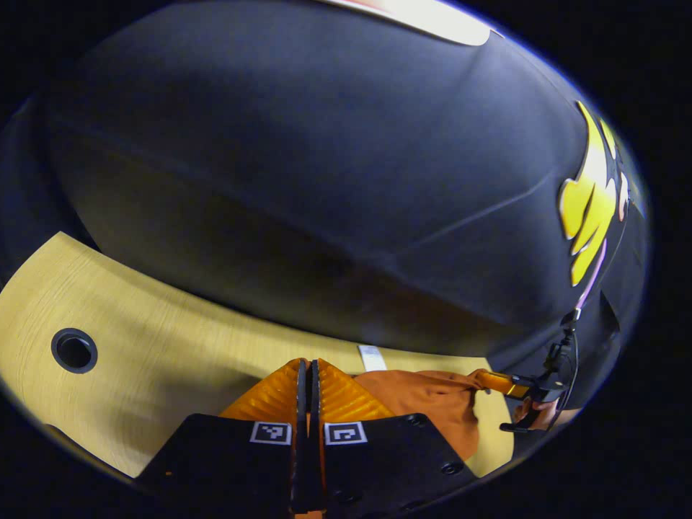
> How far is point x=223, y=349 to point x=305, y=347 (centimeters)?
I get 10.9 centimeters.
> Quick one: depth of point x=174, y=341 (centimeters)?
About 17.1 centimeters from the camera.
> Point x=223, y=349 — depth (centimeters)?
Depth: 20.4 centimeters.
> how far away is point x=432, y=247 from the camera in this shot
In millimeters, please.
It's 180 millimeters away.
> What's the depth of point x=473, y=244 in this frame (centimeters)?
About 18.5 centimeters.
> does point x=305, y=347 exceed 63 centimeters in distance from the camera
No.
